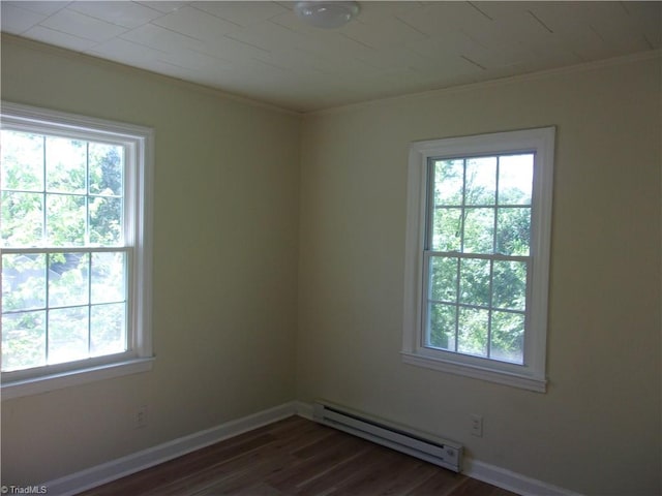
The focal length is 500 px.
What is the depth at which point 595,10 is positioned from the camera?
6.85 ft

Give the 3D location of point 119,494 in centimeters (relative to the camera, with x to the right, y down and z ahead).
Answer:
(-122, 142, 287)

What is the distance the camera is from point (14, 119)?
2.63m

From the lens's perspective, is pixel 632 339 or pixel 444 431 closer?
pixel 632 339

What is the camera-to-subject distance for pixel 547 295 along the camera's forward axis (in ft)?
9.62

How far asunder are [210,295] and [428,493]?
1936 millimetres

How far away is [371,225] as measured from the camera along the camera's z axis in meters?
3.76

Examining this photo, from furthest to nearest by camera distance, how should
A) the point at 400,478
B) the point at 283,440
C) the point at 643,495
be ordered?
the point at 283,440 > the point at 400,478 > the point at 643,495

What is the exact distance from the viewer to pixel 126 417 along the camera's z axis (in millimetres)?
3139

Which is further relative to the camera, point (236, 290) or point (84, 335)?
point (236, 290)

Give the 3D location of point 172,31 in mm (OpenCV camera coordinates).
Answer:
(-768, -1048, 2408)

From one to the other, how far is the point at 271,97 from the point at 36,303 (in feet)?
6.71

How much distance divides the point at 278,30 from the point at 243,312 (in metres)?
2.17

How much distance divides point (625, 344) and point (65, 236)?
10.4 feet

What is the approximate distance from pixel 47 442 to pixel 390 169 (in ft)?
9.03

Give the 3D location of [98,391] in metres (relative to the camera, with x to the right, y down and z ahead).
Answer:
(-1.40, 0.86, 3.00)

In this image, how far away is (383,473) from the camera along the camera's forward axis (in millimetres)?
3205

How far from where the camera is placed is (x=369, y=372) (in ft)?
12.4

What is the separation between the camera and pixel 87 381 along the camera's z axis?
9.63 feet

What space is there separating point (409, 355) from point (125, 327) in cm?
191

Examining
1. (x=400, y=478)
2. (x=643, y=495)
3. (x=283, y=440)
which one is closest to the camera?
(x=643, y=495)

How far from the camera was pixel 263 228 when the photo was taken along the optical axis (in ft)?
12.9

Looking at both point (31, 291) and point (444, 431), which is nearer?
point (31, 291)
